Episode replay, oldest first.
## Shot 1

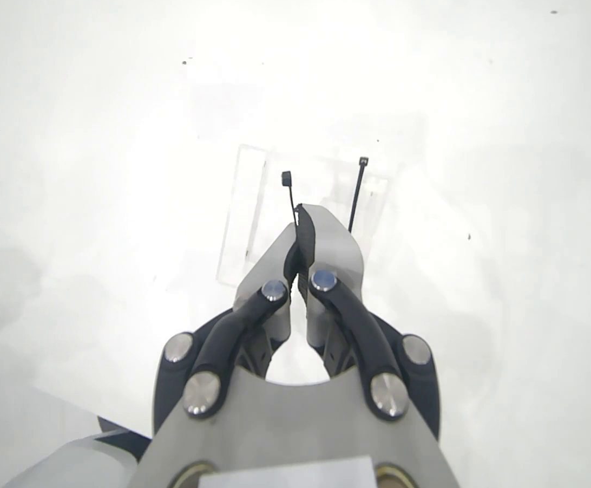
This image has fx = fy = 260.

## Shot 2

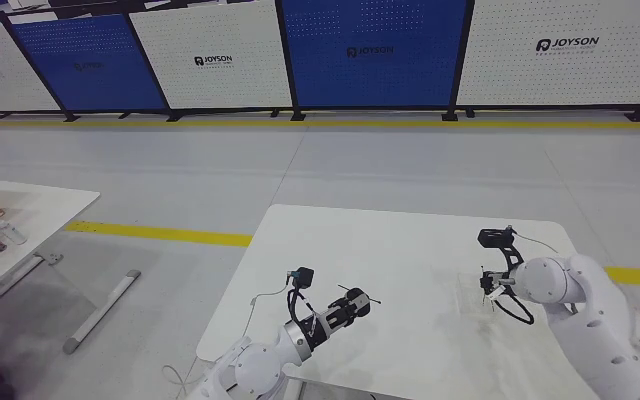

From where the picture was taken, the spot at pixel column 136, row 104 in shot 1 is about 191mm away.
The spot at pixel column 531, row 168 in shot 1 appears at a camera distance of 144mm.
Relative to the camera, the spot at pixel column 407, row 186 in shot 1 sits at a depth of 163mm.
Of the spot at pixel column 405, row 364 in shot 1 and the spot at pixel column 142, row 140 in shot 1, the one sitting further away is the spot at pixel column 142, row 140 in shot 1.
